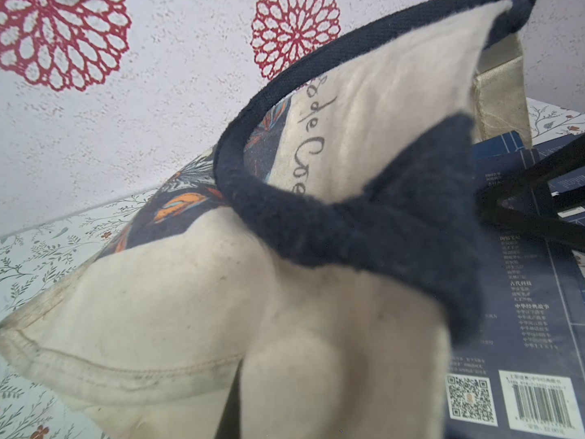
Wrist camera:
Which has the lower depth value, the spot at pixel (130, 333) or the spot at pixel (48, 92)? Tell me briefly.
Closer: the spot at pixel (130, 333)

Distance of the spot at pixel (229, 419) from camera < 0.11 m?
yes

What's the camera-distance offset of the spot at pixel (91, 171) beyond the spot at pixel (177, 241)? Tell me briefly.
0.355 m behind.

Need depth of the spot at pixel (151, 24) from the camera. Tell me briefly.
Depth: 0.387 m.

